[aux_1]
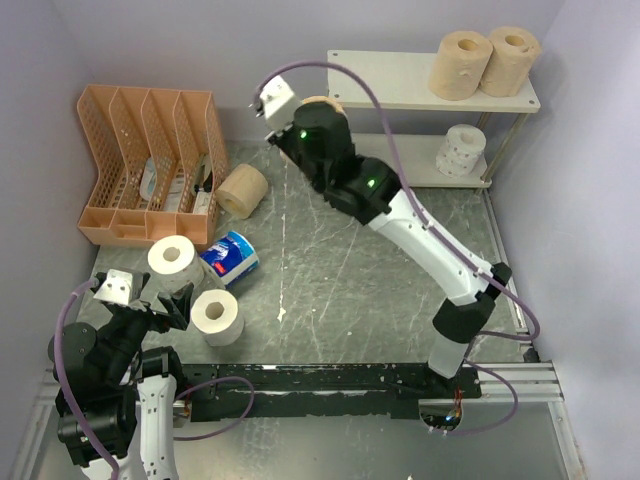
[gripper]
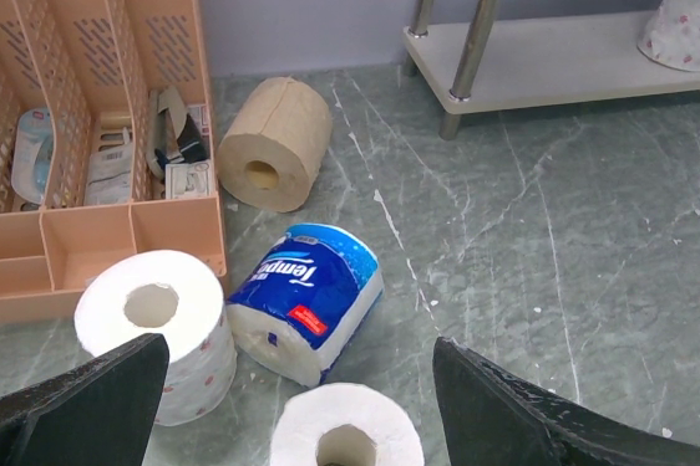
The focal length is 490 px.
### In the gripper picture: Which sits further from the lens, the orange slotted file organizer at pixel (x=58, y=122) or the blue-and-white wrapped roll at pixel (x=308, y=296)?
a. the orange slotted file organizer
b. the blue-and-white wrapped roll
a.

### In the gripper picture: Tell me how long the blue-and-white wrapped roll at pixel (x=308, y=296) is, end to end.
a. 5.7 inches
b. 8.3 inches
a.

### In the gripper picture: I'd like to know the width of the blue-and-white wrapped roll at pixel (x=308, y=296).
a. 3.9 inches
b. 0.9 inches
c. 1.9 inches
a.

